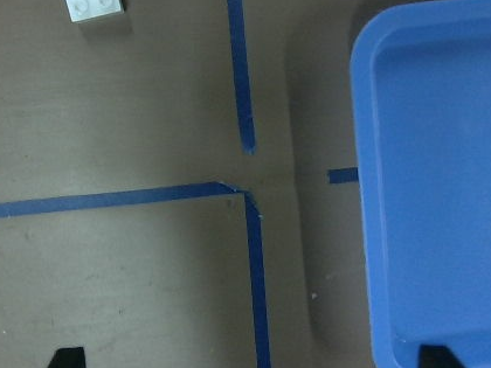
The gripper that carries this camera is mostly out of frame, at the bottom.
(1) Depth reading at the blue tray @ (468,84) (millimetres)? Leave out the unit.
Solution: 332
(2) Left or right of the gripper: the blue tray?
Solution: right
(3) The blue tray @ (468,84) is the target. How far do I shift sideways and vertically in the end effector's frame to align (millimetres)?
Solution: right by 145 / up by 84
